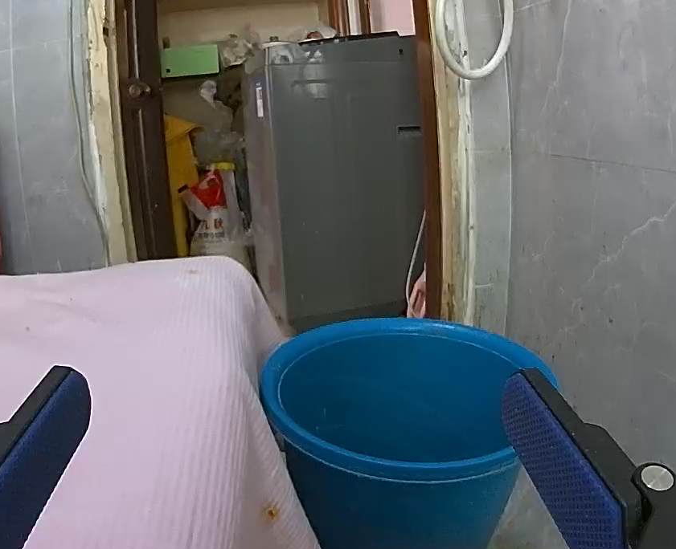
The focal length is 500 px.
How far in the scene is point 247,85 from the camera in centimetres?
150.0

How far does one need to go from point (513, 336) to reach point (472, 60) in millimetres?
619

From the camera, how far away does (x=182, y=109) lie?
5.901ft

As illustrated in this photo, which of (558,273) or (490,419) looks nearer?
(490,419)

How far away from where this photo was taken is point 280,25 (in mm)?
2043

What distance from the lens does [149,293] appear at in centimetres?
39.8

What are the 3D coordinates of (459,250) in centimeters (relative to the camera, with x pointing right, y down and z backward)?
(27.0, -4.9, -107.5)

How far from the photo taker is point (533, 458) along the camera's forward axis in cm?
9.8

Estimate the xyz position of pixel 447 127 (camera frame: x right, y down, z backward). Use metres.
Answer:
(0.238, -0.310, -1.007)

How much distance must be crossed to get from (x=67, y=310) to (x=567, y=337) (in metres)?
0.859

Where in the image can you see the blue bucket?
(392,495)

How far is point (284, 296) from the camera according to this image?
140.2cm

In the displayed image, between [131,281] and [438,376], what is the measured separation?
34.6cm

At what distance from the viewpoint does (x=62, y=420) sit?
0.091 metres

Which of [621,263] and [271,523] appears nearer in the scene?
[271,523]

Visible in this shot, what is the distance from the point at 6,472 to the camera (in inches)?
2.61

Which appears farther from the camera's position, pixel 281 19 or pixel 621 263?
pixel 281 19

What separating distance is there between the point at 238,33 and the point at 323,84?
40.31 inches
